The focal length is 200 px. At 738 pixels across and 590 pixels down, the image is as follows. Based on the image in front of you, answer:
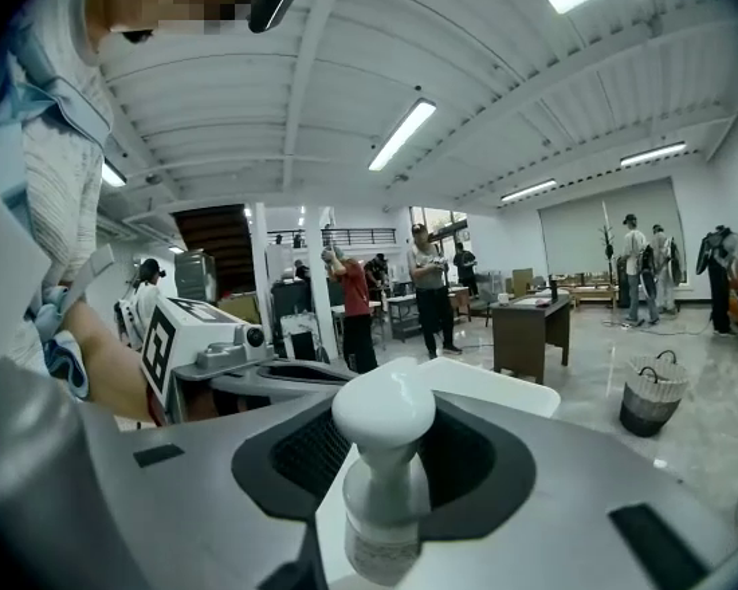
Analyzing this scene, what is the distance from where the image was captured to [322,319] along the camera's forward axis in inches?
120.17

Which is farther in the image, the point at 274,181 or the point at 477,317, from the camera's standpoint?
the point at 477,317

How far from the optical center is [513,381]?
74.4 centimetres

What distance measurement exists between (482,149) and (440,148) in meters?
0.727

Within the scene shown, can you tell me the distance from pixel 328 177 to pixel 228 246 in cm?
231.0

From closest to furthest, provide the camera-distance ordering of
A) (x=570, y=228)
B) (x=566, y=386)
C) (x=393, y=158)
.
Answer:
(x=566, y=386)
(x=393, y=158)
(x=570, y=228)

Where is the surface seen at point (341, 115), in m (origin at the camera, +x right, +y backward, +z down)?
(-0.326, -1.722, -1.883)

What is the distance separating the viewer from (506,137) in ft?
6.490

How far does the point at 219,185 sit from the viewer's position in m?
2.421

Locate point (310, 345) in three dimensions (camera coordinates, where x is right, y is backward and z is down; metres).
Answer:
(-0.767, -2.597, 0.658)

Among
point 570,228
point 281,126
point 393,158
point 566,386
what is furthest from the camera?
point 570,228

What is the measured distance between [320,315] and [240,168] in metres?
2.392

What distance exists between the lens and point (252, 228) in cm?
304.7

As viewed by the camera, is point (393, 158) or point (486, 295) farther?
point (486, 295)

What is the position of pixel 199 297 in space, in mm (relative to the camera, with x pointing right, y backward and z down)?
(-2525, -2578, 42)

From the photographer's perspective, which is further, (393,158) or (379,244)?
(379,244)

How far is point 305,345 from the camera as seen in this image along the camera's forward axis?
101.22 inches

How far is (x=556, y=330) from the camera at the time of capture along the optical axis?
5.061 ft

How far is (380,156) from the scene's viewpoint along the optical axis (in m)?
2.040

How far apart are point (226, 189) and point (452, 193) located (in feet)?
13.927

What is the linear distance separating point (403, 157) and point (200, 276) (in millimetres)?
3478

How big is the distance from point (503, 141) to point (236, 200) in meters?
4.002

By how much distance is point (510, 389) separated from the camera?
0.741 meters
